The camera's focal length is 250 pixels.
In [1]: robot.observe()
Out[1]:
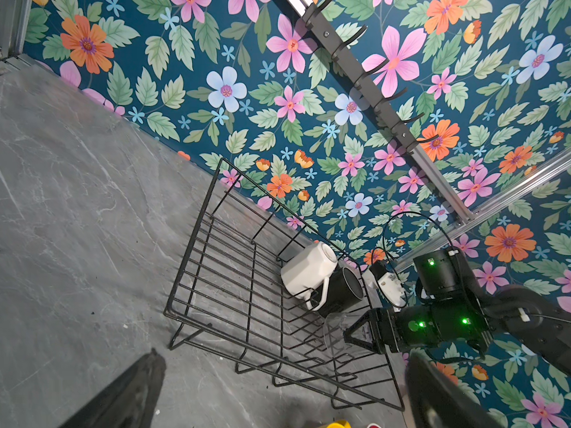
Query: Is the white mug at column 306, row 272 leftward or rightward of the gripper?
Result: right
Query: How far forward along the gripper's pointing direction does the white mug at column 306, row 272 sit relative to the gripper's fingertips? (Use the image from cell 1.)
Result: 36.4 cm
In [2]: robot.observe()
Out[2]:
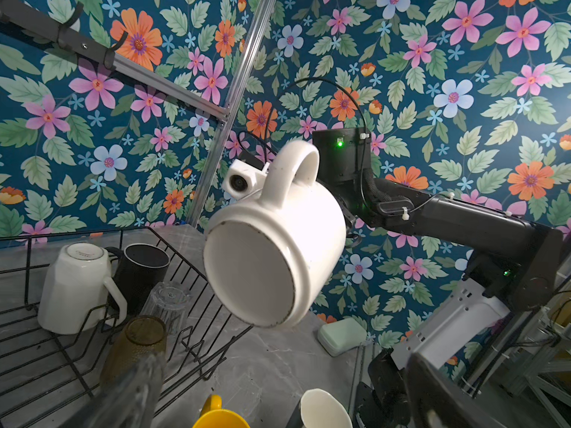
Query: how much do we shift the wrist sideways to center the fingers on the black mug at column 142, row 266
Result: left: 23.6 cm
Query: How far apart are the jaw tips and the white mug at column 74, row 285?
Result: 39.0 cm
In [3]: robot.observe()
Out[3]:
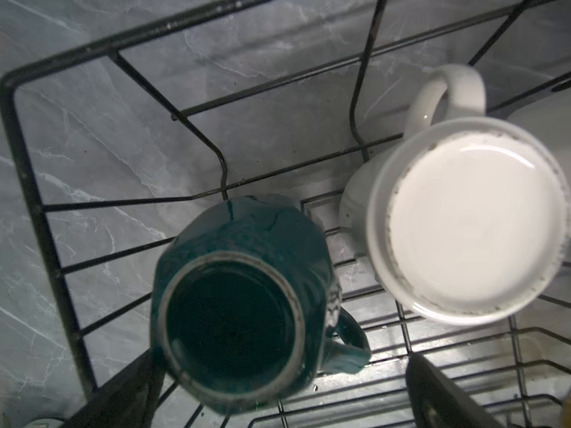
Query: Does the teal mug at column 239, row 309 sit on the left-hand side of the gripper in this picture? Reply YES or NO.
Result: YES
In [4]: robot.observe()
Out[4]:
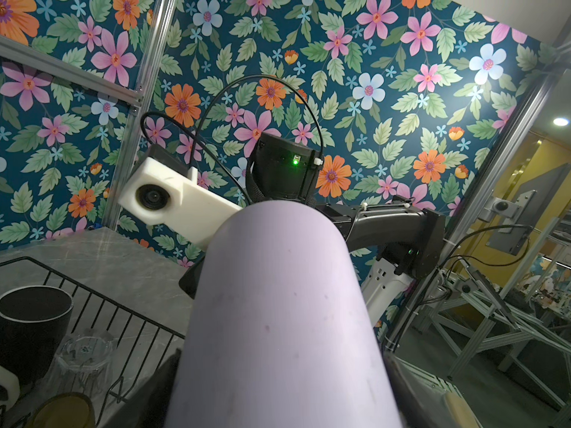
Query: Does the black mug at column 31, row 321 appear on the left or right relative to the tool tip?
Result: left
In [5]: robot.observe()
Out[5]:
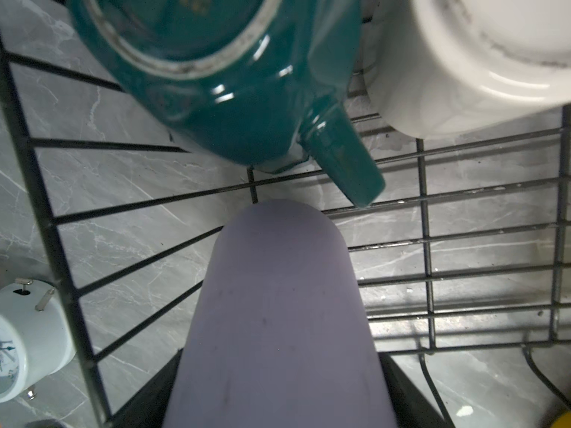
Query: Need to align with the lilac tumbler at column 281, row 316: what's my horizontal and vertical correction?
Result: left: 0.0 cm / up: 3.2 cm
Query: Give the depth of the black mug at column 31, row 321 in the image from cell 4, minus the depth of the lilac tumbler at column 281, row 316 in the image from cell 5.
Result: 24.5 cm
